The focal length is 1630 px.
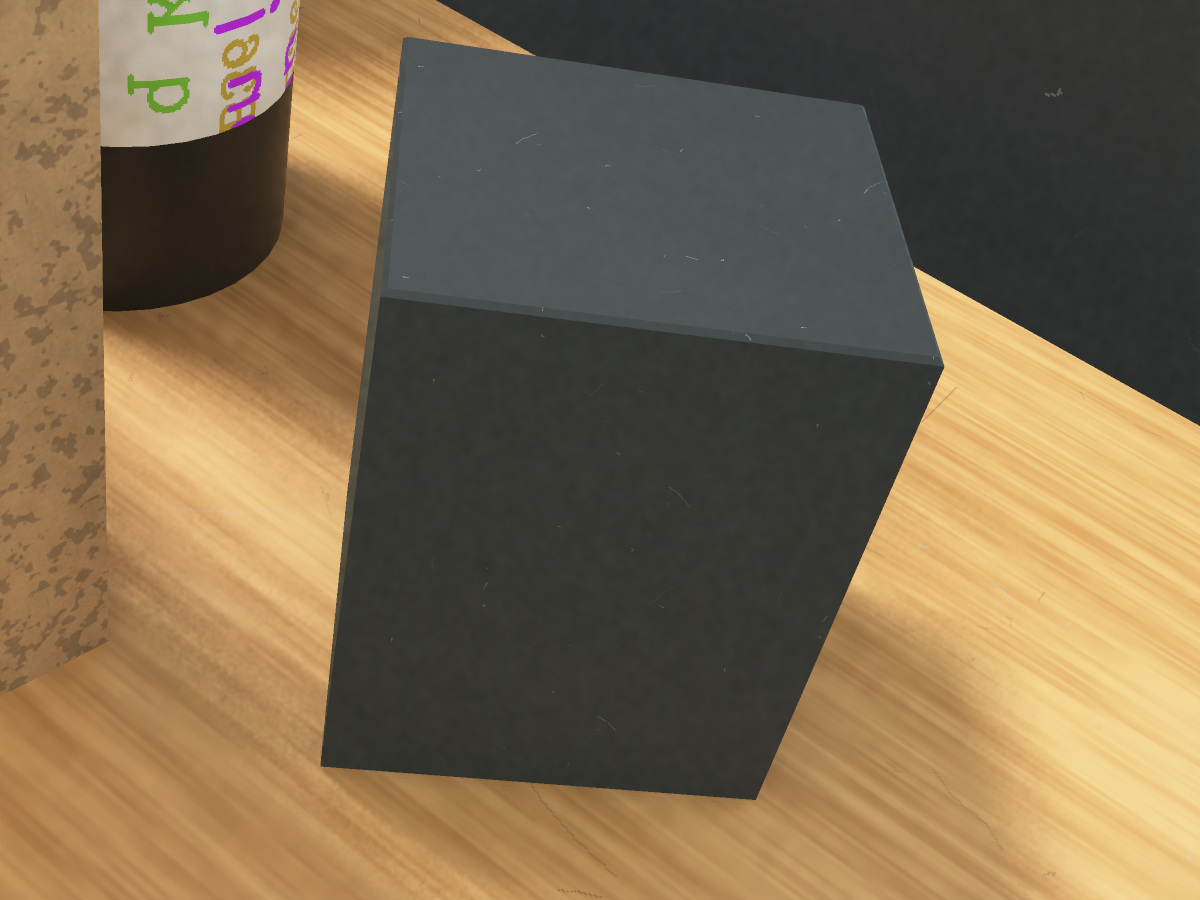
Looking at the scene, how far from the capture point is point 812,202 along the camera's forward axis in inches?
9.14

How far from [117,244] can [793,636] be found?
163 mm

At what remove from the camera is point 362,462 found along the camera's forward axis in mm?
218

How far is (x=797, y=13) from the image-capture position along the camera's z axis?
0.47 metres

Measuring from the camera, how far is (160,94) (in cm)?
30.5

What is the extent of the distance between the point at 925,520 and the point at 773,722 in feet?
0.30

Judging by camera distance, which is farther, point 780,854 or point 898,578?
point 898,578

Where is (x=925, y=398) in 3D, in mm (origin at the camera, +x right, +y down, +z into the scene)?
(43, -7, 214)

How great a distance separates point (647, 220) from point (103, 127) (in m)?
0.13

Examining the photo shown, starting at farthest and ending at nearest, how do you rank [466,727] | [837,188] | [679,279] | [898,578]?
[898,578]
[466,727]
[837,188]
[679,279]

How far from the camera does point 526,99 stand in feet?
0.78

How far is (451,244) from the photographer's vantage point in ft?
0.68

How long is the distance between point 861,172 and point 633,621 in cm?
7.5

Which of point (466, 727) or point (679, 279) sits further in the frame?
point (466, 727)

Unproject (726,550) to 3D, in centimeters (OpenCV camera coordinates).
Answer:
(1.8, 1.4, 23.2)

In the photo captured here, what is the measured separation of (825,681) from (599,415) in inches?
4.14

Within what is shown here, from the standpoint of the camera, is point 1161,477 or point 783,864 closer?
point 783,864

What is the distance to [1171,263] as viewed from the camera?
433 millimetres

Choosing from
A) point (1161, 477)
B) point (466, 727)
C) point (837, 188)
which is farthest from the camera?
point (1161, 477)

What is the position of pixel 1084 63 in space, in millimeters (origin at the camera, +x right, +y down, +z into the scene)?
(126, -100, 422)

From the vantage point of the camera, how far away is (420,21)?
0.45 meters

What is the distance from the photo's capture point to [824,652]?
0.30 meters

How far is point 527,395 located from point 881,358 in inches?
1.80
